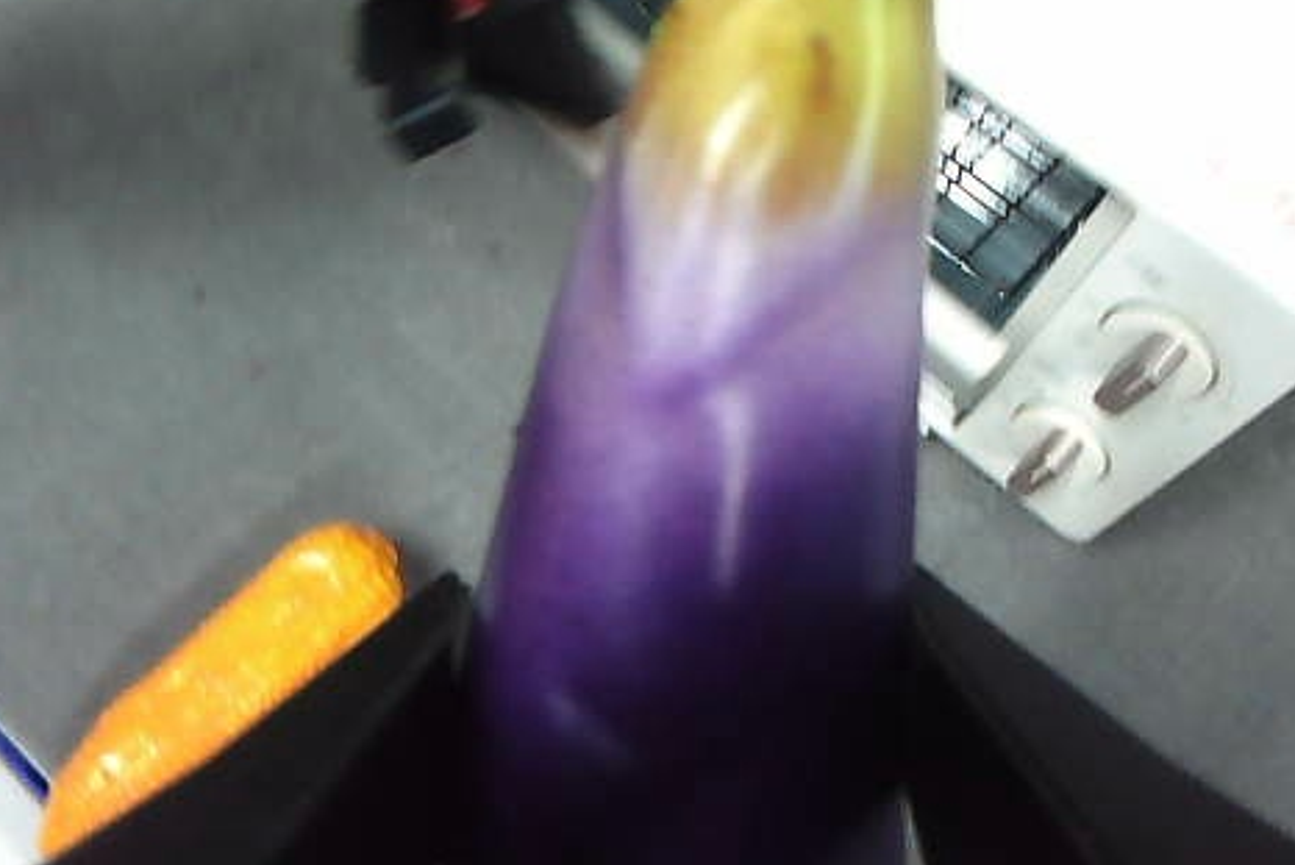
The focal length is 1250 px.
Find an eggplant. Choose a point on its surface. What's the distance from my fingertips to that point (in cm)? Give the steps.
Where the fingertips would meet: pixel (682, 611), depth ≈ 12.3 cm
Eggplant: pixel (735, 429), depth ≈ 8.8 cm
Ahead = object depth - fingertip depth = 8.8 - 12.3 = -3.5 cm
Right of the fingertips ≈ 0.3 cm
Down from the fingertips ≈ -2.1 cm
Total distance = sqrt(ahead^2 + right^2 + down^2) = sqrt((-3.5)^2 + 0.3^2 + (-2.1)^2) = 4.1 cm
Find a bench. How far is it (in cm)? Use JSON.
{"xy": [98, 204], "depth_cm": 52.6}
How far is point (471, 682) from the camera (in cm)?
10.2
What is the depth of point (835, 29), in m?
0.095
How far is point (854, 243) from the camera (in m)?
0.092
